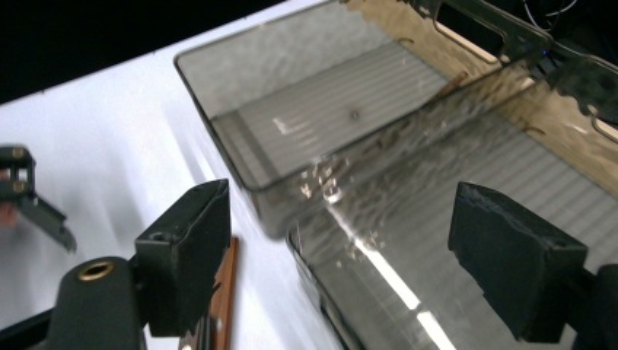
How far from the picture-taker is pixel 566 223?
0.773ft

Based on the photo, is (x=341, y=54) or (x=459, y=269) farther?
(x=341, y=54)

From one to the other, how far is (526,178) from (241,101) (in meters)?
0.266

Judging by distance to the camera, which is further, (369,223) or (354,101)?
(354,101)

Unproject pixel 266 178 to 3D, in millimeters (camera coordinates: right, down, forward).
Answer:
(-37, 3, 274)

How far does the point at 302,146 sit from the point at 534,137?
0.682ft

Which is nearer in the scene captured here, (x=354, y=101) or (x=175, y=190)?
(x=175, y=190)

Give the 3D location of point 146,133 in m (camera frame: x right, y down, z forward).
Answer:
(-0.160, -0.041, 0.311)

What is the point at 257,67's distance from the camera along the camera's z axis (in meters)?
0.301

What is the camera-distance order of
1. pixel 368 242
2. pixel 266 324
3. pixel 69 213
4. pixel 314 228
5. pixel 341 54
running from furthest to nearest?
pixel 341 54, pixel 69 213, pixel 368 242, pixel 266 324, pixel 314 228

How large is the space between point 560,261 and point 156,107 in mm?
352

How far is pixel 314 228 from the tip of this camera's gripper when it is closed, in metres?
0.076

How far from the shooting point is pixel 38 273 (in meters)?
0.237

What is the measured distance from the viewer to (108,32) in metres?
0.557

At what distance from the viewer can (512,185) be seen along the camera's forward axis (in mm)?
256

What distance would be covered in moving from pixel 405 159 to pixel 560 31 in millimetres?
1542

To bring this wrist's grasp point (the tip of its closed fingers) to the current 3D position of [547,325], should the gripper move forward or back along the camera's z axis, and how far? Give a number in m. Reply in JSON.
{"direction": "back", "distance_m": 0.046}

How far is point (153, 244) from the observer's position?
6.3 centimetres

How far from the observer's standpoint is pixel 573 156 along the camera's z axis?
26.4 cm

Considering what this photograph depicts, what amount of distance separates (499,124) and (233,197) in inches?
8.50

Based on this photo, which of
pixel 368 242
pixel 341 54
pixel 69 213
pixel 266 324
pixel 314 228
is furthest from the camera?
pixel 341 54

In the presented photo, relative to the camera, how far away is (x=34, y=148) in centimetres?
30.8

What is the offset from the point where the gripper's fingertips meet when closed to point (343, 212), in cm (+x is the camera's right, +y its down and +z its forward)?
(1.3, 1.7, 8.7)

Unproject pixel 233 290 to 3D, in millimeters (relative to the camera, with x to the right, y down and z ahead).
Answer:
(-51, 79, 217)

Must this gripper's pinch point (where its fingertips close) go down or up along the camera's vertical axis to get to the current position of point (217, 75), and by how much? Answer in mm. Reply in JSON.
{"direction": "up", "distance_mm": 97}

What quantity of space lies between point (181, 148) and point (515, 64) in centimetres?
28.5

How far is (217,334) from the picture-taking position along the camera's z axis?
197mm
